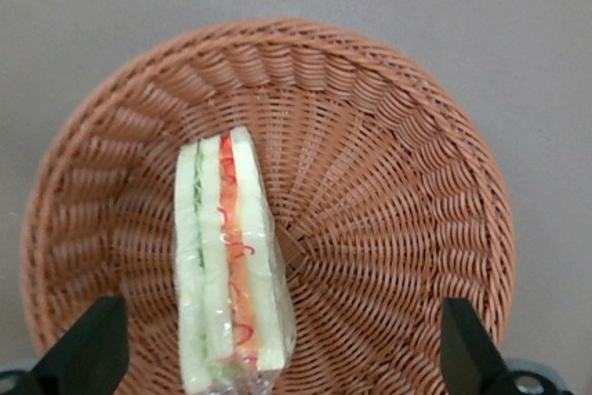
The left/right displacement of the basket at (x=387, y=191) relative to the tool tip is five centimetres to the right.
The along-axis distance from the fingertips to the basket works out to nineteen centimetres.
